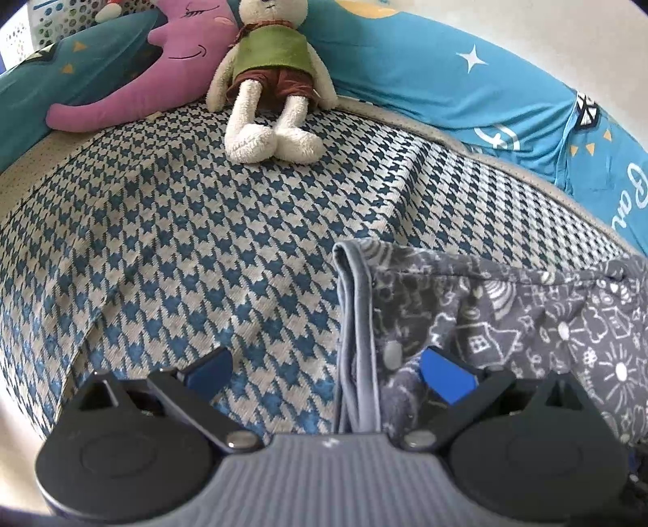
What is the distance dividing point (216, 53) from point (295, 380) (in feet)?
1.375

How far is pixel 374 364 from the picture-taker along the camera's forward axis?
5.85 inches

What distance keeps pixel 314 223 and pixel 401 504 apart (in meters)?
0.232

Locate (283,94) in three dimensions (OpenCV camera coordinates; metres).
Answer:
(-0.055, -0.216, 0.302)

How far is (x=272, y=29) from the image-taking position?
29.5cm

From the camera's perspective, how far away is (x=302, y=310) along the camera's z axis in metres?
0.205

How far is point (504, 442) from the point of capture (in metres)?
0.053

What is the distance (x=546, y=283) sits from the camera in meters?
0.214

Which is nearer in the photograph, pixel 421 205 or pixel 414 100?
pixel 421 205

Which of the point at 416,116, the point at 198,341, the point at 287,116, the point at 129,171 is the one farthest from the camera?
the point at 416,116

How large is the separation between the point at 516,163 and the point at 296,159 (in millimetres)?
328

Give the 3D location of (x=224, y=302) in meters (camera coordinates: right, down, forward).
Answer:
(-0.072, 0.015, 0.198)

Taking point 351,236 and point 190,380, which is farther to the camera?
point 351,236

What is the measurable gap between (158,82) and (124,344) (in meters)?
0.342

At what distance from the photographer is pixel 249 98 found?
0.272 metres

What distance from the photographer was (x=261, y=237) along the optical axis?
0.239m

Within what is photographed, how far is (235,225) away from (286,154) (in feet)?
0.310

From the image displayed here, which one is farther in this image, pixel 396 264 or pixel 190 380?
pixel 396 264

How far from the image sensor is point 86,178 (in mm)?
229

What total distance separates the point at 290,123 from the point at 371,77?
19.1cm

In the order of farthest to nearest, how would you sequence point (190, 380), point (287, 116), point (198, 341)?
1. point (287, 116)
2. point (198, 341)
3. point (190, 380)

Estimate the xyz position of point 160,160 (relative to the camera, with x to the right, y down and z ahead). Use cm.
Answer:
(-17.4, -12.1, 25.5)

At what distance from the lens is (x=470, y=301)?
0.198 metres
